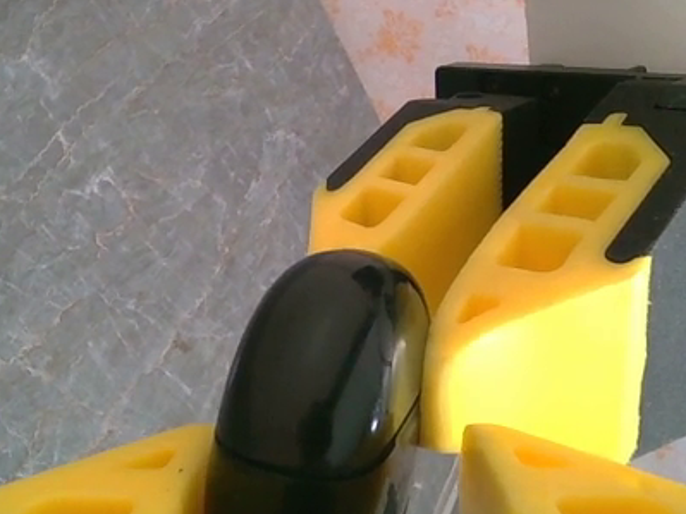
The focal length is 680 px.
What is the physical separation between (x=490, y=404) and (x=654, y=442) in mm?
35

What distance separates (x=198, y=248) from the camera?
410 mm

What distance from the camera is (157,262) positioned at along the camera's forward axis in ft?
1.250

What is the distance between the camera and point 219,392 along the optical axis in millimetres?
391

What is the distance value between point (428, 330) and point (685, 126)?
5.9 cm

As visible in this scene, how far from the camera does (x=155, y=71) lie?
423 mm

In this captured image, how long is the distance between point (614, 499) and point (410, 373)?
26mm

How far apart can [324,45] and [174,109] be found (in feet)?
0.765

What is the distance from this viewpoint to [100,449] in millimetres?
321

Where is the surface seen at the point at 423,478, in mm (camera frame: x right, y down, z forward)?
(62, 170, 536)

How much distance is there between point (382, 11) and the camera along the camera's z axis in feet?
2.216

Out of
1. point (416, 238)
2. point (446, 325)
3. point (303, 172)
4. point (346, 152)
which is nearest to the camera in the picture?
point (446, 325)

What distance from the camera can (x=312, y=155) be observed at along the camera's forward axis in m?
0.544

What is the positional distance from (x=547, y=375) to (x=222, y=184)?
1.210 ft

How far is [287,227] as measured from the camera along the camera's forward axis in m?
0.490

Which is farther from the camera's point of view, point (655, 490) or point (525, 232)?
point (525, 232)

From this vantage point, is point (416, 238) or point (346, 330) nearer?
point (346, 330)

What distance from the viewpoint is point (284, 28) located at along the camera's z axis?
22.32 inches

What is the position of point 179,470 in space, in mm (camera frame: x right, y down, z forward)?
(-18, 24, 78)

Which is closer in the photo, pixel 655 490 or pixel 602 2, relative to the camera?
pixel 655 490

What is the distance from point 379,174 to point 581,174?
0.038 meters

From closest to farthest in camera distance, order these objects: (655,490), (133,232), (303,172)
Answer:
(655,490) < (133,232) < (303,172)

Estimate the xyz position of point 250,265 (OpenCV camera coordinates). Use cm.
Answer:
(-6.1, 0.5, 44.4)
